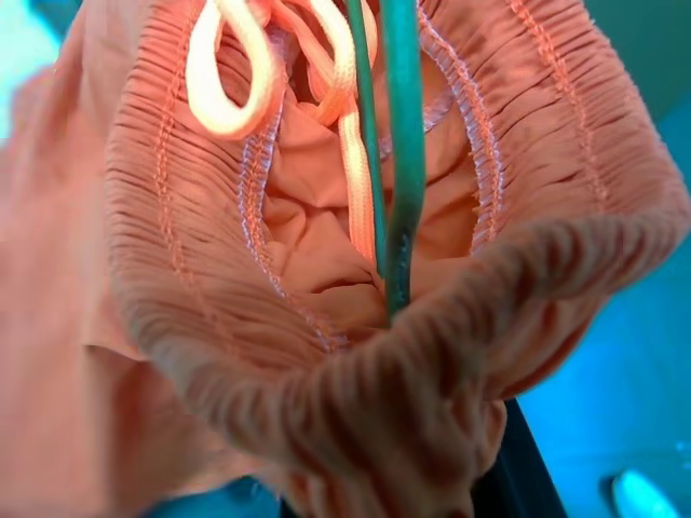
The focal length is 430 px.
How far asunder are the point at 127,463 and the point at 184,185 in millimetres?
97

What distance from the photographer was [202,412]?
2.51 inches

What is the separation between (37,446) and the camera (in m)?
0.138

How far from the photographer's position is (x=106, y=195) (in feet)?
0.282

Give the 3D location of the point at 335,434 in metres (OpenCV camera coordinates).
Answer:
(-0.001, 0.024, 0.056)

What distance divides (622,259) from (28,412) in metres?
0.172

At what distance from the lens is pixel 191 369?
0.219 ft

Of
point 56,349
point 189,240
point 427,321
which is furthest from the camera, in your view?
point 56,349

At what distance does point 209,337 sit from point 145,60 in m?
0.068

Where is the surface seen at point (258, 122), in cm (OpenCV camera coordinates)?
(-1.8, -3.0, 9.3)

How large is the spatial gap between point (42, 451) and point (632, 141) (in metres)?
0.186

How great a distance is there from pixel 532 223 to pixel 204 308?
0.059 metres

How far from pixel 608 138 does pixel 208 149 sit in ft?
0.282

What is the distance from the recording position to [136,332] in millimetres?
73

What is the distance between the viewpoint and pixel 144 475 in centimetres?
13.4

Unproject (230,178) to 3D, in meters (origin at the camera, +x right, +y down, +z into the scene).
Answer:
(-0.027, -0.019, 0.103)

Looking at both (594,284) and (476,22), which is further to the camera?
(476,22)

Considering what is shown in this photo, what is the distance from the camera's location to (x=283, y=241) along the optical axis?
0.351 ft

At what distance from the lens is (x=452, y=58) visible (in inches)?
4.06

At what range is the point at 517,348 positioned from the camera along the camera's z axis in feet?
0.221

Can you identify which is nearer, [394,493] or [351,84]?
[394,493]

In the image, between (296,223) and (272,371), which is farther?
(296,223)

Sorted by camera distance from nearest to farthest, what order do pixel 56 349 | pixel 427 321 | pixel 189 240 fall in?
pixel 427 321 → pixel 189 240 → pixel 56 349
